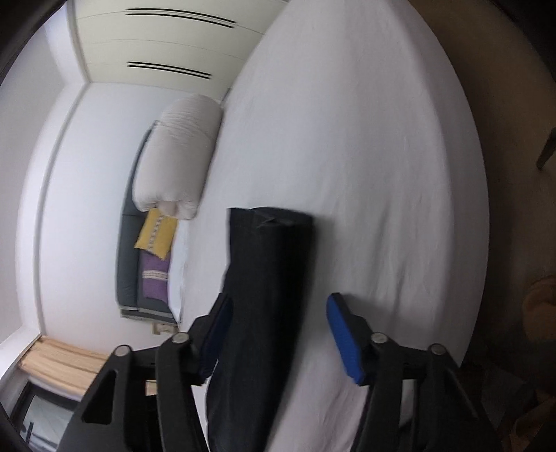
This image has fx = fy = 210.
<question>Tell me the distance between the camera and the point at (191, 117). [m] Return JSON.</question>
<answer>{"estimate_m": 0.95}</answer>
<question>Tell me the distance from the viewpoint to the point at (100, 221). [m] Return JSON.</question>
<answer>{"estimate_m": 1.82}</answer>
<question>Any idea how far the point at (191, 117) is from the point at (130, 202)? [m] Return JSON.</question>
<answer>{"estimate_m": 1.45}</answer>
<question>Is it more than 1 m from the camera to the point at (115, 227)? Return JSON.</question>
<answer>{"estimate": true}</answer>
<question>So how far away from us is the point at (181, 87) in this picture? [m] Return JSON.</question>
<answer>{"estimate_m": 2.05}</answer>
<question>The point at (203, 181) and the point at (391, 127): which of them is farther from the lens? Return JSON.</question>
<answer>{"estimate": "point at (203, 181)"}</answer>
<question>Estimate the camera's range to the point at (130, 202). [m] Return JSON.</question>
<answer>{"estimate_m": 1.86}</answer>
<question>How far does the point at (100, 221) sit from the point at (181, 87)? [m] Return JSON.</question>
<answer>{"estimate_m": 1.93}</answer>
